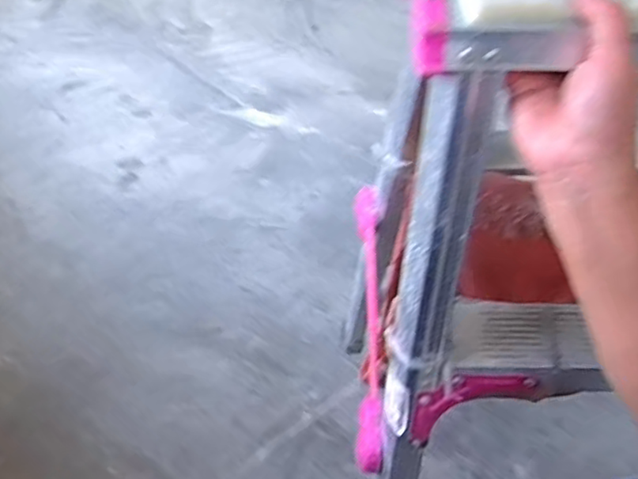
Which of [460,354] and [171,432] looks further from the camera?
[171,432]

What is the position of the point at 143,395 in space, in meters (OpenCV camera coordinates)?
(-0.434, 0.382, 1.650)

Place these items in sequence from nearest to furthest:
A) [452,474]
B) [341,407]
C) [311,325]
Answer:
[452,474] < [341,407] < [311,325]

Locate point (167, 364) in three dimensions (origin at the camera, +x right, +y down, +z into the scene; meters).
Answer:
(-0.393, 0.321, 1.718)

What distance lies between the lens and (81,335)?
1.82 m

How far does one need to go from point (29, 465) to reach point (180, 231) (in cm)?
80.3

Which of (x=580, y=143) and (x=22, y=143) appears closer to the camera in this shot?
(x=580, y=143)

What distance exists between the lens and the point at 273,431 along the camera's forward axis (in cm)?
157.7

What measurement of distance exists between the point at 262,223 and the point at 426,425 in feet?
5.12

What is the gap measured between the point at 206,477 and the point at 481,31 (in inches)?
53.39

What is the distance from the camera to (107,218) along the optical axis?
216.9 centimetres

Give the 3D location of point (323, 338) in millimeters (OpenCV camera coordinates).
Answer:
(15, 262, 1746)

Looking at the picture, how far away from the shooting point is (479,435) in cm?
151.4

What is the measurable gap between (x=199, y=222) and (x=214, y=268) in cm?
22.8

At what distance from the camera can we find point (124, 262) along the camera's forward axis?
2022 mm

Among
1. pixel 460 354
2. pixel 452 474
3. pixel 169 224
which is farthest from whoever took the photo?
pixel 169 224

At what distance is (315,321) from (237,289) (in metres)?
0.27

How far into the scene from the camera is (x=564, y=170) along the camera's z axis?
0.36 meters

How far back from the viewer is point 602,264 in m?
0.37

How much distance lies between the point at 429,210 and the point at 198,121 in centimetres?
230.0

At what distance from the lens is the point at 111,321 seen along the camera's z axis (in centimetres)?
185.1

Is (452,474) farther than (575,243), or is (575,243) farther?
(452,474)

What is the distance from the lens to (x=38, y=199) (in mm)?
2251
